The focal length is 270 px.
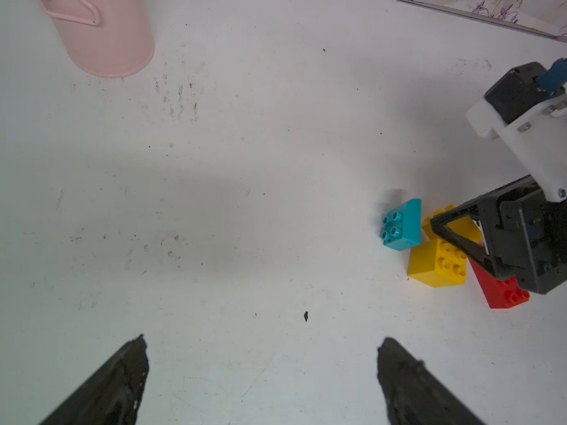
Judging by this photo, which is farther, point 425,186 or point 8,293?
point 425,186

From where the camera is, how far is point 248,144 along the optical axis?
302mm

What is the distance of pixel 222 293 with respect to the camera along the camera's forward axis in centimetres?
24.9

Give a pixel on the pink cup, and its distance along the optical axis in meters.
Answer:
[101,18], 0.224 meters

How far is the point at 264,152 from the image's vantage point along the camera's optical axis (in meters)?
0.305

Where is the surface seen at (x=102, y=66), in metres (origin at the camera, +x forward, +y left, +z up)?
(0.268, 0.192, 0.145)

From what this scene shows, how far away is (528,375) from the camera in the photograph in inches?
12.15

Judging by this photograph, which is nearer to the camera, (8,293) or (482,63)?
(8,293)

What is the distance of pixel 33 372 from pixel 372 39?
1.734 ft

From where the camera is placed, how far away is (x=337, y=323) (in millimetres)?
270

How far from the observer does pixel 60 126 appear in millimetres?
253

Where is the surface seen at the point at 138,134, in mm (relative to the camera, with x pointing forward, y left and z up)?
(272, 152, 77)

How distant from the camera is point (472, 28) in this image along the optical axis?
1.605 ft

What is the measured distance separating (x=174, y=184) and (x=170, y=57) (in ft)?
0.511

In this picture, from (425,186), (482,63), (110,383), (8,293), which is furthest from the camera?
(482,63)

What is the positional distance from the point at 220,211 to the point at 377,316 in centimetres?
18.4

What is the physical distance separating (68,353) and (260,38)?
0.382 meters

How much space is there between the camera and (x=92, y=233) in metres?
0.234

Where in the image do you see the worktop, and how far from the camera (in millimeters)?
(215, 211), 270 millimeters
